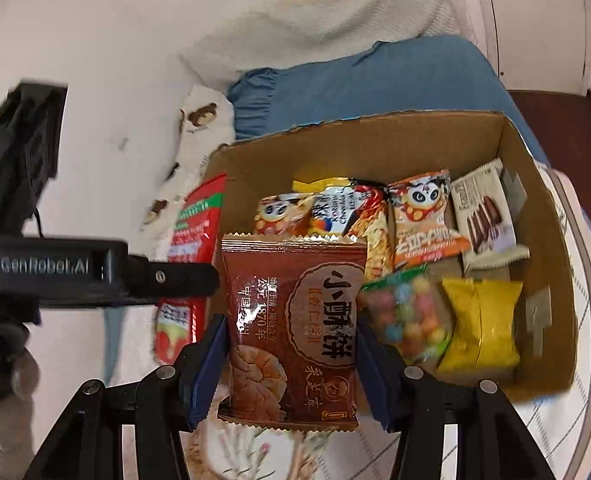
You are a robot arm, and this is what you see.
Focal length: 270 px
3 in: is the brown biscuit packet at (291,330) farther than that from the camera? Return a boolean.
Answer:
true
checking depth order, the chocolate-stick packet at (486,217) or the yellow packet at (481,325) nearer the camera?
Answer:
the yellow packet
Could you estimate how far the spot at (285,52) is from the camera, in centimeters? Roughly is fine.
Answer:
114 cm
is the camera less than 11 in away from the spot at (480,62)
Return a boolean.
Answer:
false
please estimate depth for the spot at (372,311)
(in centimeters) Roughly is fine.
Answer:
22 cm
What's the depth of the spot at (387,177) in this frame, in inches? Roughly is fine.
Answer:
12 in
